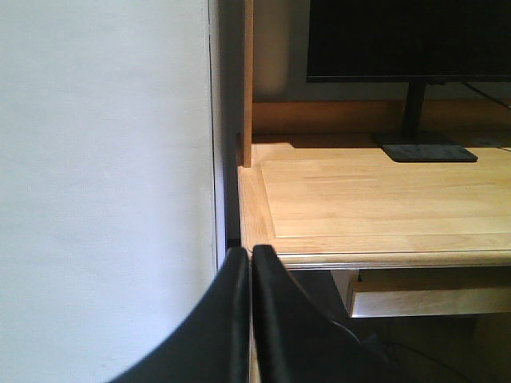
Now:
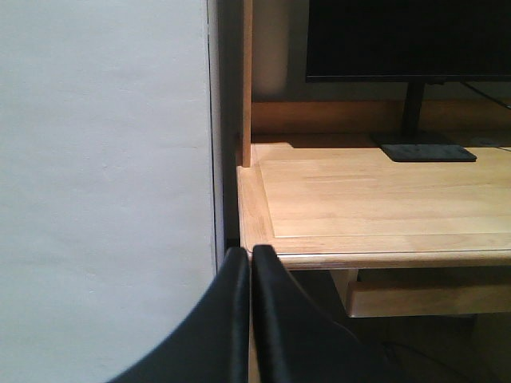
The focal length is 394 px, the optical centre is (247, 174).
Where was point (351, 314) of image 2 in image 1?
[352, 314]
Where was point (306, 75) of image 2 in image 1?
[308, 75]
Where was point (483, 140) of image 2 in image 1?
[484, 140]
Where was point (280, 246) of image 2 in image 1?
[281, 246]
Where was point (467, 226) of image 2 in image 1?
[468, 226]
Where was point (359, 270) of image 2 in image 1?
[360, 271]
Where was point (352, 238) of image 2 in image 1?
[353, 238]
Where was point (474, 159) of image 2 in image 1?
[475, 160]
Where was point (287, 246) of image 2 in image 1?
[288, 246]
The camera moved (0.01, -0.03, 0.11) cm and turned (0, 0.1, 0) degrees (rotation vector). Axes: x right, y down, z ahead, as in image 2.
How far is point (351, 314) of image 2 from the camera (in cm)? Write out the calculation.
Same point in image 1: (352, 314)
Lens distortion: small
With the camera's turn undone = (352, 314) rotated by (0, -0.1, 0) degrees = (351, 314)
Shift in x = 351 - 351 = 0 px, too small to triangulate
Depth by eye: about 55.8 cm
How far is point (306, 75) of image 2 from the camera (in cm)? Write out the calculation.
Same point in image 1: (308, 75)
Lens distortion: small
With the camera's turn undone = (308, 75) rotated by (0, -0.1, 0) degrees = (307, 75)
Shift in x = 307 - 306 = 1 px, too small to triangulate
Depth by eye: about 78.4 cm
